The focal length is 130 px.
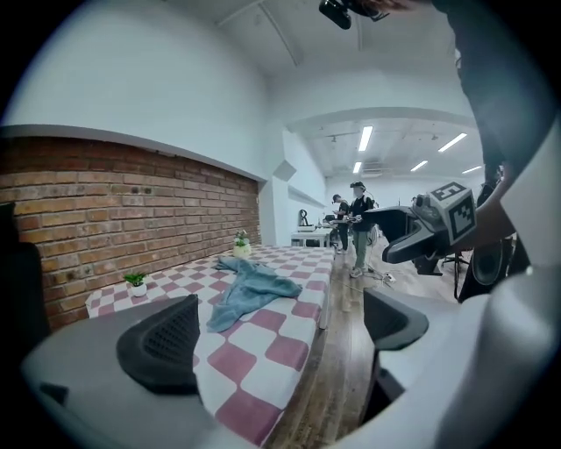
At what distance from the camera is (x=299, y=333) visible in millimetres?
246

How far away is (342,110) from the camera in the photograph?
1.078 meters

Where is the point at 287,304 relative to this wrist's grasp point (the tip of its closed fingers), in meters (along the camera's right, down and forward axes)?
(0.004, 0.176, 0.248)

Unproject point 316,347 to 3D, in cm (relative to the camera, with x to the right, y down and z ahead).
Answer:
(27.1, 96.7, 82.4)

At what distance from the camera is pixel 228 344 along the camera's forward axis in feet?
0.699

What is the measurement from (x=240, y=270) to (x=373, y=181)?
243.38 inches

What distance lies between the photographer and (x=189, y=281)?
48.5 centimetres

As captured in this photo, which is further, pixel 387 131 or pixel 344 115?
pixel 387 131

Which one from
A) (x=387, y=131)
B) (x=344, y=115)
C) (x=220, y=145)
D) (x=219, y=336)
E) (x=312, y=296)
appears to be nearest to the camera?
(x=219, y=336)

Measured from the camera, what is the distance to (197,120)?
2.030 feet

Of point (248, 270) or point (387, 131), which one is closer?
point (248, 270)

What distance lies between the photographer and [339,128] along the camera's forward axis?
8.510ft

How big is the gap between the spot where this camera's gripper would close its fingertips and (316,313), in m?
0.281

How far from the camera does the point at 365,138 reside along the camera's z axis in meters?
2.545

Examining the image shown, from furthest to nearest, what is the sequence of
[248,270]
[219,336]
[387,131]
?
[387,131] > [248,270] > [219,336]

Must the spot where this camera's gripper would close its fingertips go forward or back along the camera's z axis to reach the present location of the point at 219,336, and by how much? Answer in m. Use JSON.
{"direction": "forward", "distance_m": 0.122}

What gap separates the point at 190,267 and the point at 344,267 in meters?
2.554

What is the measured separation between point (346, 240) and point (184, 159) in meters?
3.617

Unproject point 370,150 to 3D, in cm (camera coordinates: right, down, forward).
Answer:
(281.0, -248.3, 344.6)

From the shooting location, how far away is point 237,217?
1.180 metres

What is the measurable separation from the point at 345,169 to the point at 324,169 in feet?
3.102

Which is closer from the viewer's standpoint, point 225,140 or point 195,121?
point 195,121

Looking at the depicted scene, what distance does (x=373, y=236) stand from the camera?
2.008 meters

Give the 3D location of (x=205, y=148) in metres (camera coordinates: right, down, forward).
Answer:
(-0.500, -0.509, 0.708)

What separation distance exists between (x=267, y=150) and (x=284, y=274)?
1.341 metres

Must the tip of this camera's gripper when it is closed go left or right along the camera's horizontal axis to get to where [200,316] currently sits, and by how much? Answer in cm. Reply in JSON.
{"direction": "left", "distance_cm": 23.9}

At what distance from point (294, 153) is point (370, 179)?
4.921 metres
